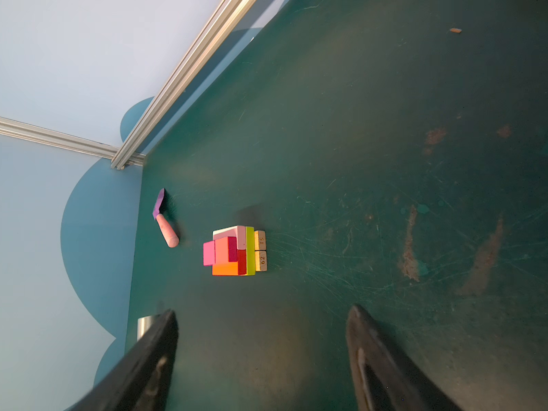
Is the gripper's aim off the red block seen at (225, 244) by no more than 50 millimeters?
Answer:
No.
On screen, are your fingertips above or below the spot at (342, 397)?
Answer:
Above.
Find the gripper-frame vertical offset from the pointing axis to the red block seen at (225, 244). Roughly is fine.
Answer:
11 centimeters down.
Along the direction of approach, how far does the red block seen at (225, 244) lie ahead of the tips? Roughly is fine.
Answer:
Approximately 18 centimeters.
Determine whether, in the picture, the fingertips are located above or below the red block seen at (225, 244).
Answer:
Below.
